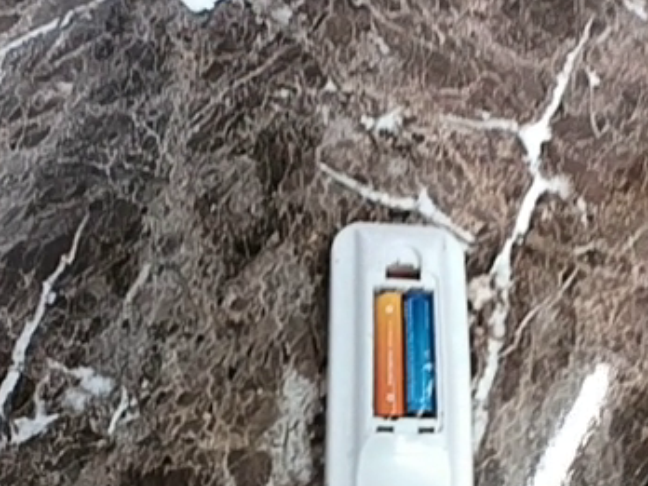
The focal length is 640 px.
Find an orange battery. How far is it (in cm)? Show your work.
Pixel: (388, 302)
Endpoints: (389, 293), (389, 416)
Size in pixels = 416 - 293 = 123 px
Real size: about 4.2 cm
Distance = focal length * real size / size in pixels = 640 * 4.2 / 123 = 21.9 cm
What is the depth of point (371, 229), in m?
0.23
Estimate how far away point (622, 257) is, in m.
0.24
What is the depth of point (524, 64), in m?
0.28
